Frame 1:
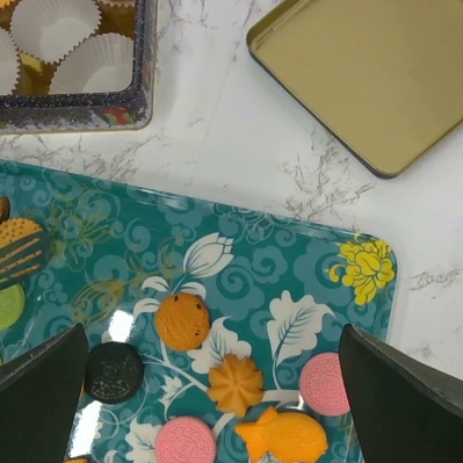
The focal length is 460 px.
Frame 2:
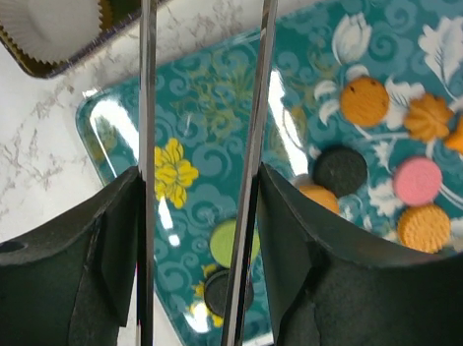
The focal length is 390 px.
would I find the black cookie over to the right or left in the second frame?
right
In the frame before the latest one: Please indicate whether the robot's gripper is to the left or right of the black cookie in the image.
right
